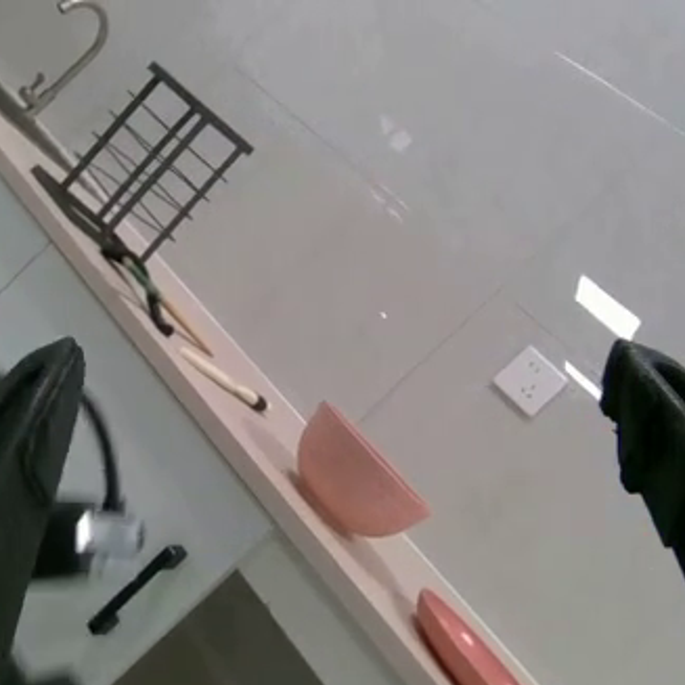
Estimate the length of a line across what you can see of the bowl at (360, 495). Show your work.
Actual size ≈ 12.2 cm
Edges: (303, 434), (396, 534)
Apparent size = √((396 − 303)² + (534 − 434)²) = 137 px
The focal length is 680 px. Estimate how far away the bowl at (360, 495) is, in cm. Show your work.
Distance = focal length × actual size / apparent size = 680 × 12.2 / 137 = 60.6 cm
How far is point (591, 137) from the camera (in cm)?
116.5
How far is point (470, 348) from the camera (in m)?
1.145
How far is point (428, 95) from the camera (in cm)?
129.9
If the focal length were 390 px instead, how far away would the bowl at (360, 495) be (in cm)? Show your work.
Distance = focal length × actual size / apparent size = 390 × 12.2 / 137 = 34.7 cm
